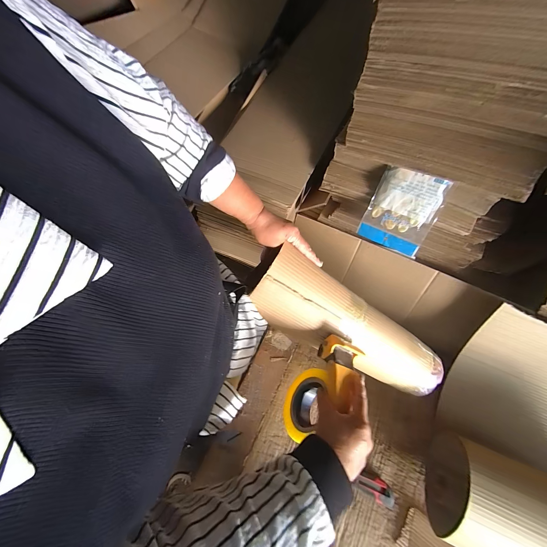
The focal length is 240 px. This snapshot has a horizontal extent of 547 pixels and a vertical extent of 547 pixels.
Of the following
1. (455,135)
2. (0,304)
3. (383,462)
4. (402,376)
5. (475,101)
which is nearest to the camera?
(0,304)

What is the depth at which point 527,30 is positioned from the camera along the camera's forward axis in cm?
30.4

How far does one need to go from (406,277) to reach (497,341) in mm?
225

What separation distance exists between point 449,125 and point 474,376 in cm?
54.4

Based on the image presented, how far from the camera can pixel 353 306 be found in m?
0.45

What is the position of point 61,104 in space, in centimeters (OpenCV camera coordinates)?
(-12.4, -9.9, 14.3)

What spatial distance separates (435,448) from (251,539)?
1.666 feet

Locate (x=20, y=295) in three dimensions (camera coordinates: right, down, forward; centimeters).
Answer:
(-11.8, 1.0, 11.4)

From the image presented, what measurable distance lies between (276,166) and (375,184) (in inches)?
10.19

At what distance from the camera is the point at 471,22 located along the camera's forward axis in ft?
1.06

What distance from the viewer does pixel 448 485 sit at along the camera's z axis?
1.557 ft

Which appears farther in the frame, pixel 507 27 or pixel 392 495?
pixel 392 495

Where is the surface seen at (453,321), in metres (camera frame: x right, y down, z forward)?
(0.439, 0.117, 0.599)

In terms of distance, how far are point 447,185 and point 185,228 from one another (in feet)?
1.68

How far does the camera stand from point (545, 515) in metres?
0.39

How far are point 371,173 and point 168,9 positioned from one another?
97.8 cm

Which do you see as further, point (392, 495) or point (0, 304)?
point (392, 495)

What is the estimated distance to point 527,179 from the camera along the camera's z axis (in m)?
0.41

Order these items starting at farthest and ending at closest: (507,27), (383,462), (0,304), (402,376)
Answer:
(383,462) > (402,376) > (507,27) > (0,304)

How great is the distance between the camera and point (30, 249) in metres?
0.12

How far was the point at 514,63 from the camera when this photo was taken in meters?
0.33

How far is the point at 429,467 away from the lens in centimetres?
51.9

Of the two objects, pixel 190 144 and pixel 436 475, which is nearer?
pixel 190 144
